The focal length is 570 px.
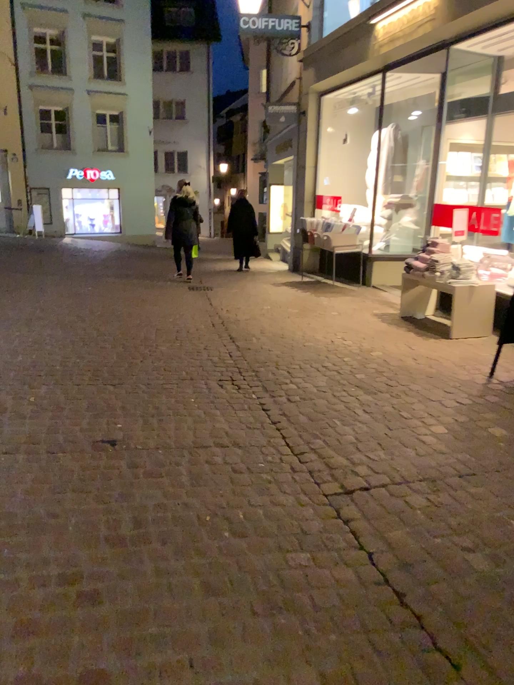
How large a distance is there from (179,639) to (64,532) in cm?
71

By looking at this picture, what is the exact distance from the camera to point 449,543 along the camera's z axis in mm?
2238

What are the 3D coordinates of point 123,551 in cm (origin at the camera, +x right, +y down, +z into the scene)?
(-49, 79, 208)

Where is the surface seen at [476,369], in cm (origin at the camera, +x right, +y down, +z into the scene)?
(167, 26, 429)

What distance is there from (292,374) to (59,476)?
2057 mm

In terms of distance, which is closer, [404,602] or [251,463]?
[404,602]

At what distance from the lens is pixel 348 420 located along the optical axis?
3.43 metres

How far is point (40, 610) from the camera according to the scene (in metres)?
1.76

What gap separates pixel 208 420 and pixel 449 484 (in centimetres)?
141

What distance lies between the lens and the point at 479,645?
1741 millimetres

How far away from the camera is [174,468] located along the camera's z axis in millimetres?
2756

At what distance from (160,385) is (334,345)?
67.2 inches

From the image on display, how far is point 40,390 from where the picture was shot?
11.9ft

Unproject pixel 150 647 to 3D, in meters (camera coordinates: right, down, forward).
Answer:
(-0.31, 0.91, 1.66)

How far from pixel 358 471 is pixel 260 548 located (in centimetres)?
83

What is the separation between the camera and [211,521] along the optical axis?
232 centimetres

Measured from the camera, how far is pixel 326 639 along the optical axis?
1.74 m

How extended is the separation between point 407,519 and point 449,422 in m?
1.11

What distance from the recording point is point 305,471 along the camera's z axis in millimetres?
2809
